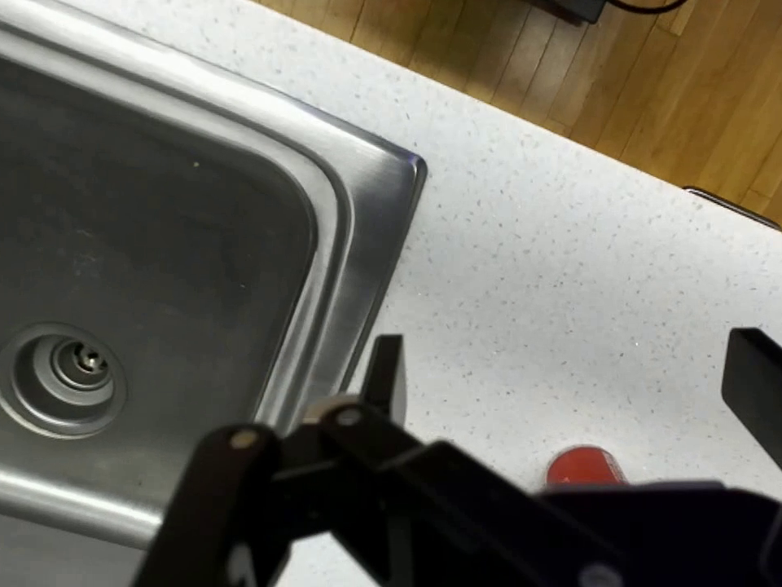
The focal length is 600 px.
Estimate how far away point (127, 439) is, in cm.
53.8
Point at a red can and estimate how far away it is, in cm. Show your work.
Pixel: (584, 468)
Endpoints: (549, 467), (618, 464)
Apparent span = √((618 − 549)² + (467 − 464)²) = 69 px
Real span ≈ 5.1 cm
Distance = focal length × real span / apparent span = 600 × 5.1 / 69 = 44.3 cm
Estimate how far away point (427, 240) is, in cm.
38.0
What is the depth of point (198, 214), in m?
0.479
